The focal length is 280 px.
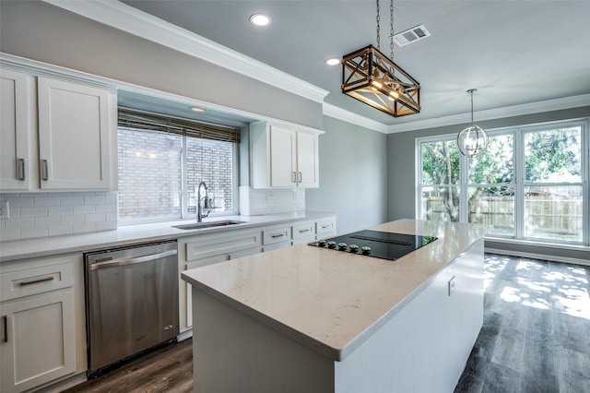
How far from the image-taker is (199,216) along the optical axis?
2900mm

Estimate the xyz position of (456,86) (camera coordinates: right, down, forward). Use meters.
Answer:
(2.24, -1.53, 3.85)

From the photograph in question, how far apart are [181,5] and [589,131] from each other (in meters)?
6.04

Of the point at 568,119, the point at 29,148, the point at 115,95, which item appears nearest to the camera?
the point at 29,148

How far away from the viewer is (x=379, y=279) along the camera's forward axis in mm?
1117

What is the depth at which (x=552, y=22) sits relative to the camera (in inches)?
94.1

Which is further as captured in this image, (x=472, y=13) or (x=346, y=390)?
(x=472, y=13)

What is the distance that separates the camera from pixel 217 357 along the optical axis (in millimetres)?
1129

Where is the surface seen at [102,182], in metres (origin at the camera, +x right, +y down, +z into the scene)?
(-1.44, -0.11, 2.08)

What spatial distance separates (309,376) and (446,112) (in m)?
5.59

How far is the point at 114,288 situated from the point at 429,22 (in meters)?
3.22

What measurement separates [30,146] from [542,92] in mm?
6022

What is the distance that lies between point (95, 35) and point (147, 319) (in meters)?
2.15

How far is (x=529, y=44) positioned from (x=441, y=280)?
9.20 ft

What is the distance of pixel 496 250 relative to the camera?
5.18m

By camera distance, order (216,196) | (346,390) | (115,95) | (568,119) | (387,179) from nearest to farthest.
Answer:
(346,390) → (115,95) → (216,196) → (568,119) → (387,179)

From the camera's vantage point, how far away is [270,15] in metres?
2.25

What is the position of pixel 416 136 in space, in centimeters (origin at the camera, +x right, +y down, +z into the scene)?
(261, -130, 600)

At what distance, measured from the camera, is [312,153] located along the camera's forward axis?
154 inches

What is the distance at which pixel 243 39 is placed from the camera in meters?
2.60

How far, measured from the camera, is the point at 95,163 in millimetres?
2047

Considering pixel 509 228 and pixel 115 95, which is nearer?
pixel 115 95

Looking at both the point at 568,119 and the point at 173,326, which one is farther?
the point at 568,119
